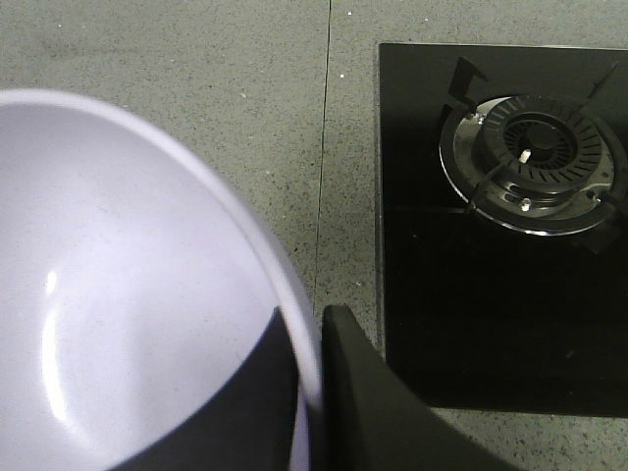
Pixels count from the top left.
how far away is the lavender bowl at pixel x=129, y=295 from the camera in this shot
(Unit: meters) Somewhere near 0.157m.
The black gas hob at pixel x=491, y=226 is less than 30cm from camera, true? no
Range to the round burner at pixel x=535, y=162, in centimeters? Depth: 45.8cm.
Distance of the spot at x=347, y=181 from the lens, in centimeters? Maybe 48.3cm.
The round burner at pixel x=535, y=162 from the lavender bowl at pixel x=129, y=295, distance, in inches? 16.1in
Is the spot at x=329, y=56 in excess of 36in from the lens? no
